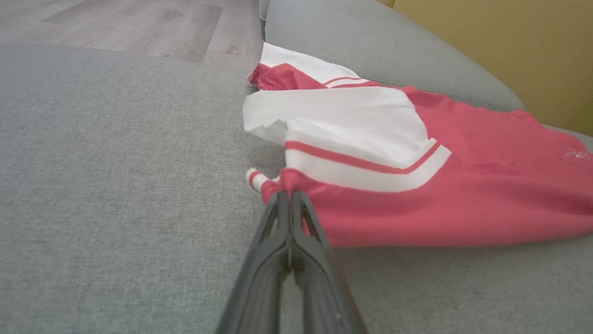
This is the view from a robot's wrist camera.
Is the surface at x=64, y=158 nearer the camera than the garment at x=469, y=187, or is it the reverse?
The surface at x=64, y=158.
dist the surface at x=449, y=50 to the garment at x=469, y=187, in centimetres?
About 75.6 cm.
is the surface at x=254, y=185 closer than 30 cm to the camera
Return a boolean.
True
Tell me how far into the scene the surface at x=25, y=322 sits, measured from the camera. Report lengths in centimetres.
About 9.8 cm.
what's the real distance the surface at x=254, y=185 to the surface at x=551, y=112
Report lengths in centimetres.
About 81.0 cm.
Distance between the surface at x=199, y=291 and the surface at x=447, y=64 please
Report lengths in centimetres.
About 72.8 cm.
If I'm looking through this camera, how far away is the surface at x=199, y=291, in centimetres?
About 12.1 cm.
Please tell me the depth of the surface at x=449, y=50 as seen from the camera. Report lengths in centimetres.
About 79.2 cm.
